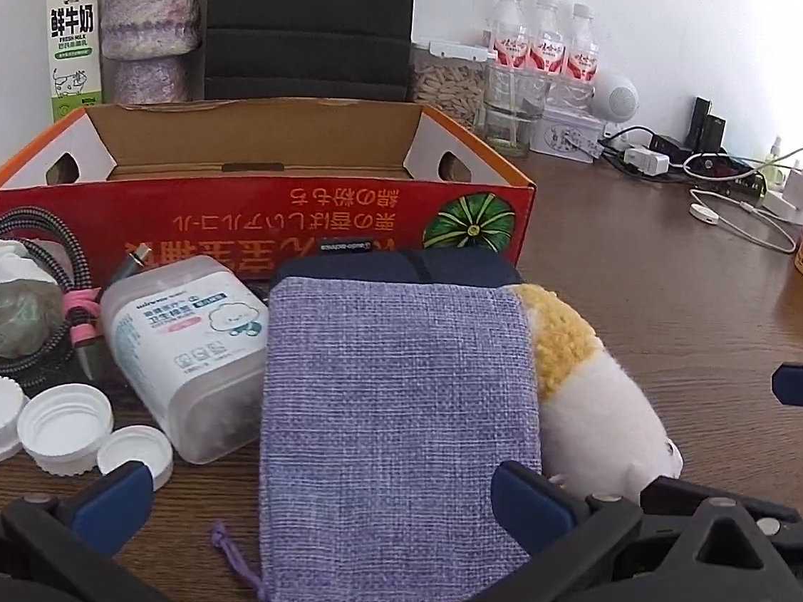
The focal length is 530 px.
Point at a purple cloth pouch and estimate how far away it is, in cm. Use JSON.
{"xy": [392, 428], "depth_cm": 18.0}
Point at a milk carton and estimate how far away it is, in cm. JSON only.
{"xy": [75, 43], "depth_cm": 57.3}
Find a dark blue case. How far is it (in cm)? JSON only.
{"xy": [399, 268], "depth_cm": 26.1}
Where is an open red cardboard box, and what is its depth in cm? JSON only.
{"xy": [256, 214], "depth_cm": 28.1}
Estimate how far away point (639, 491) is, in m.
0.15
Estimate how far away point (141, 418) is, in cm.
22.0
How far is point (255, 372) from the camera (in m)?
0.19
